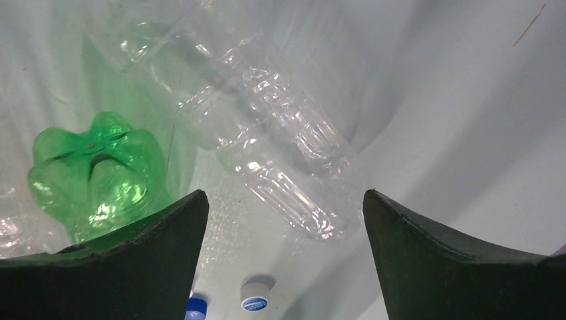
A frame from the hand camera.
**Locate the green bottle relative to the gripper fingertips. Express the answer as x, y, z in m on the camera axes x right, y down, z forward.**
(-0.089, -0.010, -0.014)

